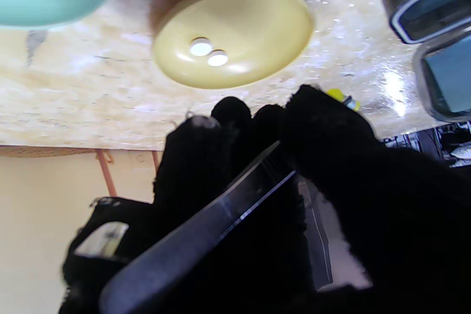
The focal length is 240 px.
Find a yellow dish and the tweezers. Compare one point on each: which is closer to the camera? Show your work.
Yellow dish: at (258, 39), depth ≈ 15.9 cm
Tweezers: at (200, 235), depth ≈ 6.5 cm
Depths: 6.5 < 15.9
Answer: tweezers
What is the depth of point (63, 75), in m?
0.189
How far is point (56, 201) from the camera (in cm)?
34.6
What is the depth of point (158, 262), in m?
0.058
